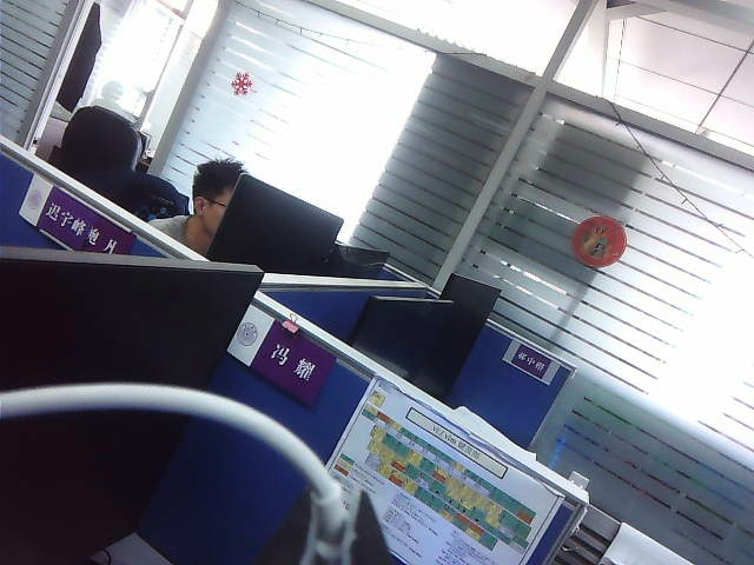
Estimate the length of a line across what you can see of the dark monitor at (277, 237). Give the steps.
Actual size ≈ 27.3 cm
Endpoints: (225, 215), (326, 258)
Apparent size = √((326 - 225)² + (258 - 215)²) = 110 px
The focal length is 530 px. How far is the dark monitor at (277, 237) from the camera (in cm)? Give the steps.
Distance from the camera = focal length · actual size / apparent size = 530 · 27.3 / 110 = 131.5 cm
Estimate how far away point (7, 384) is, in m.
0.368
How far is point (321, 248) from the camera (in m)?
1.367
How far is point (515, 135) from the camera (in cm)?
187.0
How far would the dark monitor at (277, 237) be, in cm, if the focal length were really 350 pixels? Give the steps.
Distance from the camera = focal length · actual size / apparent size = 350 · 27.3 / 110 = 86.9 cm
